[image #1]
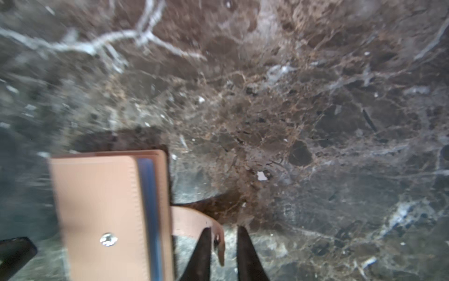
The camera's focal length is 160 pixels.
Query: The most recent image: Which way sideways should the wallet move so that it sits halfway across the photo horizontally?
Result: Right.
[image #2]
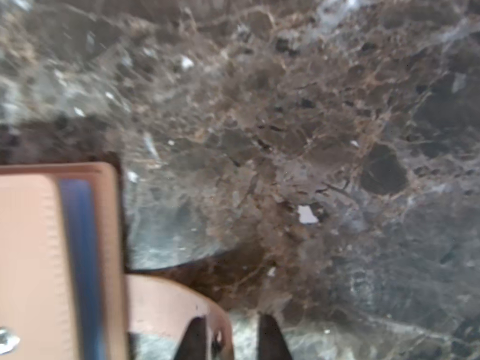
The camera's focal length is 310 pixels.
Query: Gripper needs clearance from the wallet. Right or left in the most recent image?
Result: Right.
